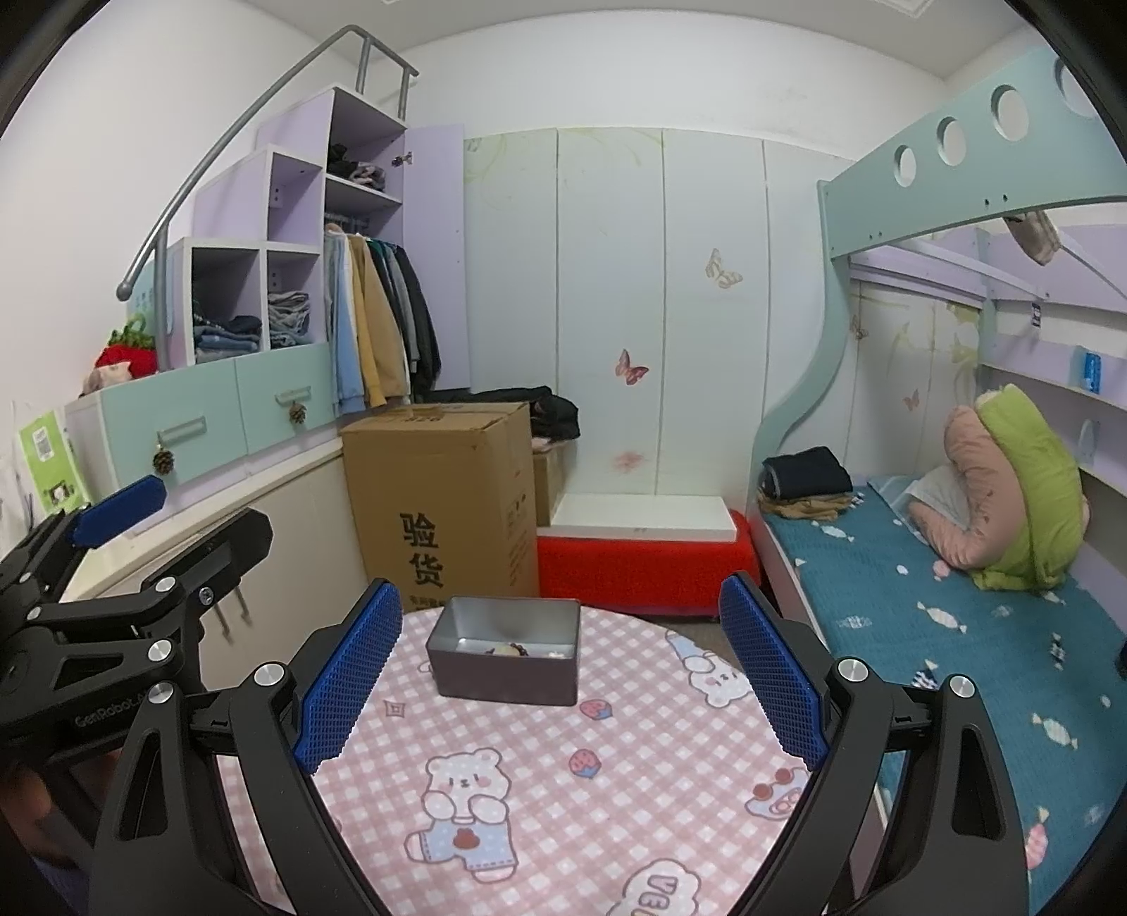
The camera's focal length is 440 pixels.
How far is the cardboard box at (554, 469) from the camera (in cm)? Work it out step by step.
Actual span: about 24.5 cm
Endpoints: (554, 443), (554, 512)
Span in the image = 512 - 443 = 69 px
Depth = focal length * actual span / span in the image = 440 * 24.5 / 69 = 156.2 cm
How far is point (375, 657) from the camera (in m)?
0.093
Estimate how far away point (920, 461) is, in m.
1.420
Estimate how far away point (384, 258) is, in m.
1.302
